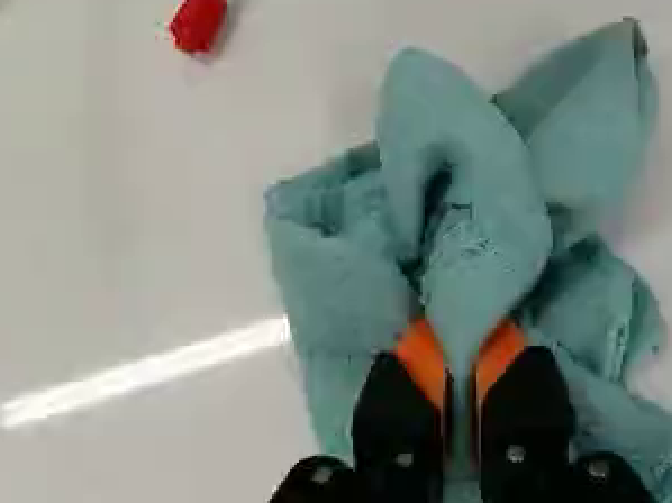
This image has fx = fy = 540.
Query: please estimate depth for the spot at pixel <383, 465>
Tell me briefly.
Result: Its depth is about 4.9 inches.
Query: Let me check the distance from the spot at pixel <70, 371> to the spot at pixel <102, 34>. Tell me briefly.
Result: roughly 6.1 inches
Query: Is the camera more than 20 inches away from the spot at pixel <169, 111>? (yes/no)
Result: No.
Query: Camera distance of the spot at pixel <102, 34>? Tell me briefly.
Result: That's 11.1 inches.
Query: how far between the spot at pixel <315, 158> and the spot at pixel <383, 465>
Tell me briefly.
Result: ~5.9 inches
Query: What's the z-distance of the spot at pixel <639, 209> from the camera? Tell me briefly.
Result: Around 8.0 inches.
Query: So how far away from us is the spot at pixel <70, 371> in this picture? Tell me briefly.
Result: It's 9.9 inches away.
Query: Distance, the spot at pixel <169, 111> to the spot at pixel <356, 50>? Tell me briefly.
Result: It comes to 3.5 inches.
